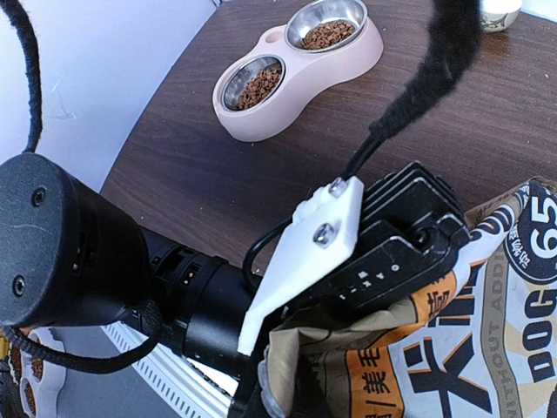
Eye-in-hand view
Could you check which is nearer to the camera, the spot at pixel (x=63, y=387) or the spot at pixel (x=344, y=315)?
Answer:
spot at pixel (x=344, y=315)
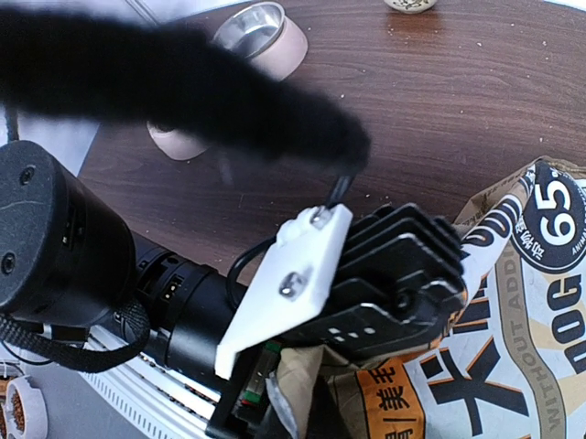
Could you check which is nearer to the camera, the spot at pixel (x=288, y=358) or the spot at pixel (x=174, y=304)?
Answer:
spot at pixel (x=288, y=358)
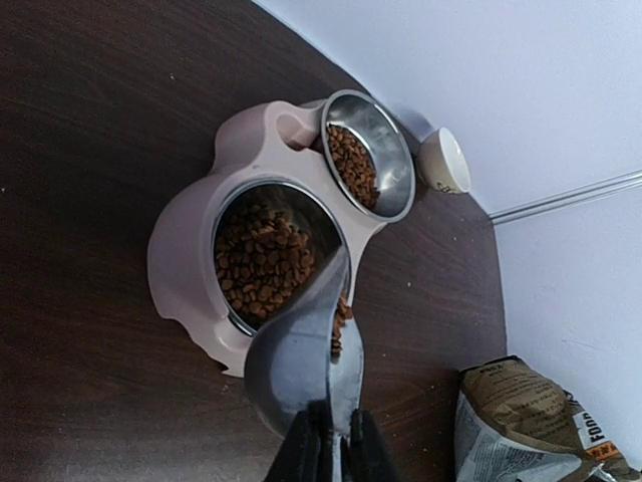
Could you check which is nearer to the camera, the spot at pixel (x=259, y=41) or the spot at pixel (x=477, y=354)?
Answer:
spot at pixel (x=259, y=41)
